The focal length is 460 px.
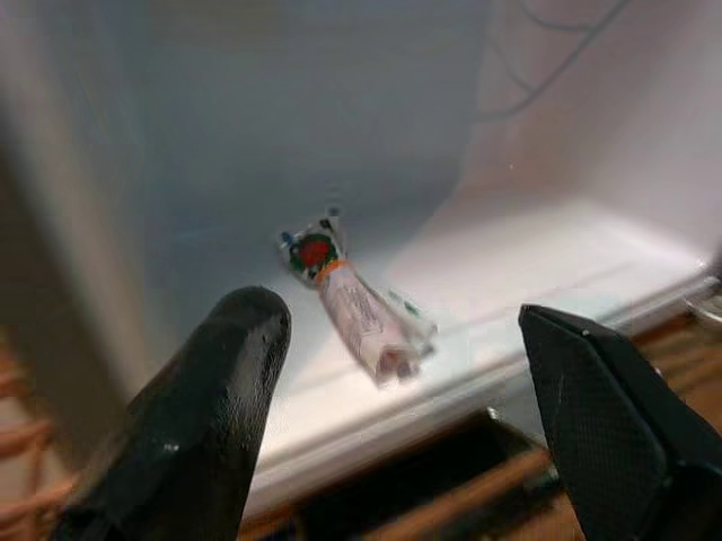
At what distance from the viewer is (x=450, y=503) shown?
21.9 centimetres

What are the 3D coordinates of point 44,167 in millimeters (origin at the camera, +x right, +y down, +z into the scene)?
(-75, -24, 106)

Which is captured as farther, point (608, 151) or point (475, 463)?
point (608, 151)

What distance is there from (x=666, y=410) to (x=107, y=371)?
0.467 ft

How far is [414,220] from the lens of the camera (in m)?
0.361

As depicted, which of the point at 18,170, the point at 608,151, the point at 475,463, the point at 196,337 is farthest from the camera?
the point at 608,151

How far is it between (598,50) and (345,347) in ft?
0.977

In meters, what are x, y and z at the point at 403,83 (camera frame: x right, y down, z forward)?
(0.029, -0.148, 0.362)

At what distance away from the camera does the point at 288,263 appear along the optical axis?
12.10 inches

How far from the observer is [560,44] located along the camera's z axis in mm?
371

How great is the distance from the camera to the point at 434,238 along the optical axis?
34.2 cm

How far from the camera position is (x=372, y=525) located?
0.214m

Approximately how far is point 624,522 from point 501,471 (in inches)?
7.25

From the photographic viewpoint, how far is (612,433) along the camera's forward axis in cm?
6.8

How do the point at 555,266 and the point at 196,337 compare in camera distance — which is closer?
the point at 196,337

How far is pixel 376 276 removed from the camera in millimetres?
302

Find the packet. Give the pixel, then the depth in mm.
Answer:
(355,303), 262 mm

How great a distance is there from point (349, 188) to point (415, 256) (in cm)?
9.4
